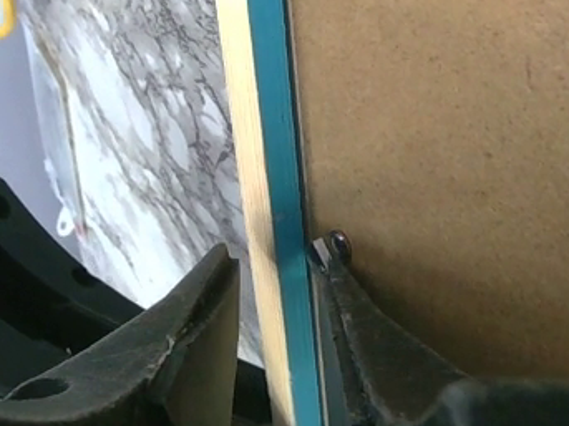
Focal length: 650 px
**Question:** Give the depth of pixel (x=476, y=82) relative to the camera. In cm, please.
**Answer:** 9.4 cm.

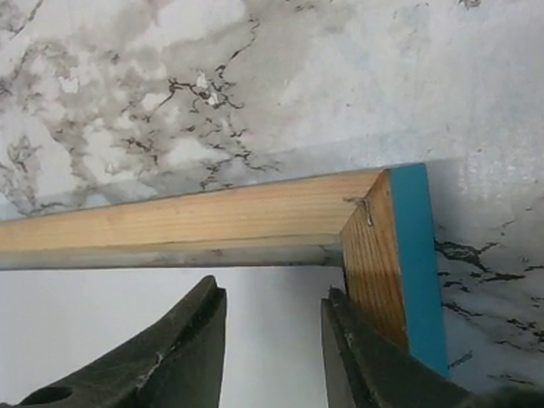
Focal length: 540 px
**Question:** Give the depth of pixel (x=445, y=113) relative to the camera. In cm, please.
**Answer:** 13.2 cm.

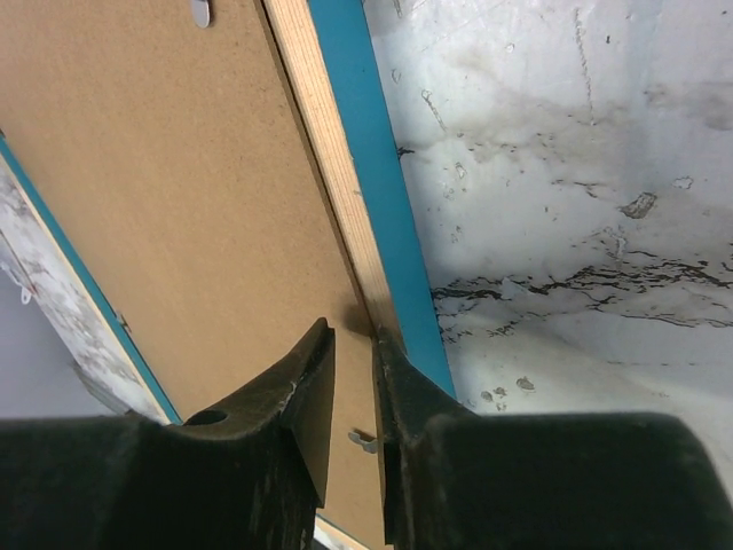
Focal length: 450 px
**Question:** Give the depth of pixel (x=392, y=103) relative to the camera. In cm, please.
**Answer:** 12.6 cm.

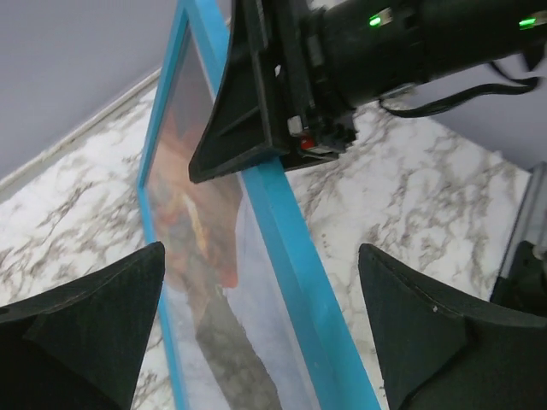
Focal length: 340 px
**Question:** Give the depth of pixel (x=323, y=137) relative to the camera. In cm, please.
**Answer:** 19.2 cm.

